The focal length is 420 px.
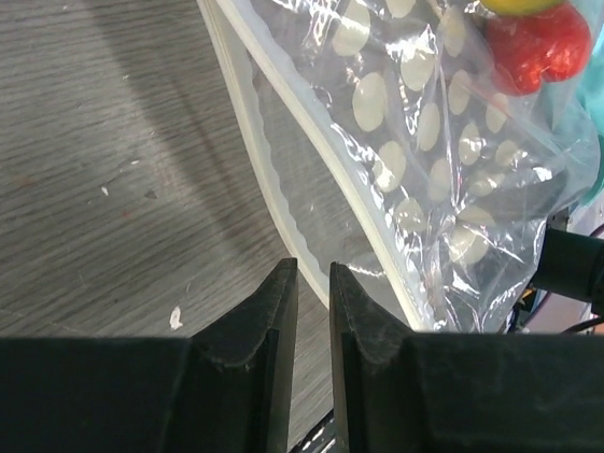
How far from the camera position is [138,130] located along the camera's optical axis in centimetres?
14.2

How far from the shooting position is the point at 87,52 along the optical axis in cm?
12.7

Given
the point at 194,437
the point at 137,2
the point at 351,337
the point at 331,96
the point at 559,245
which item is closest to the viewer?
the point at 194,437

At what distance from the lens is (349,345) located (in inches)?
3.00

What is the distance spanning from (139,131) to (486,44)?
9.02 inches

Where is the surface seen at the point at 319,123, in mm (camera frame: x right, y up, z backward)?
(5, 30, -121)

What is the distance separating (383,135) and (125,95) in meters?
0.135

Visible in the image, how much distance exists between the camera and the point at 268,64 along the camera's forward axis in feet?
0.375

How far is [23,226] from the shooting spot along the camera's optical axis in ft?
0.415

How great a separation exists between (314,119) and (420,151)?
0.148 m

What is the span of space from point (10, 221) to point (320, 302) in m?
0.145

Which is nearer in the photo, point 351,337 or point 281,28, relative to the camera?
point 351,337

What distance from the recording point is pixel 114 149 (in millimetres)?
138

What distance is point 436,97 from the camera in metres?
0.251

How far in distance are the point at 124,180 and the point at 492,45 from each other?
9.45 inches

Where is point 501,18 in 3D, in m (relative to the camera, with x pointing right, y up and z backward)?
(0.122, 0.128, -0.250)

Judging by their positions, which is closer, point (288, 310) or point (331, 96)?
point (288, 310)

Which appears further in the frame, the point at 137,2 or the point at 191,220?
the point at 191,220

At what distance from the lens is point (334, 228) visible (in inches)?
8.63

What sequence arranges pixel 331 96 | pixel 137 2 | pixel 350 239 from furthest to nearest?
1. pixel 350 239
2. pixel 331 96
3. pixel 137 2

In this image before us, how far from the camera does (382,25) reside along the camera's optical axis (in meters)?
0.207

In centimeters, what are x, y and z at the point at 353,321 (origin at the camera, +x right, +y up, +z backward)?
(1.1, -2.0, -9.0)

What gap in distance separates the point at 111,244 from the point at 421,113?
0.183 metres
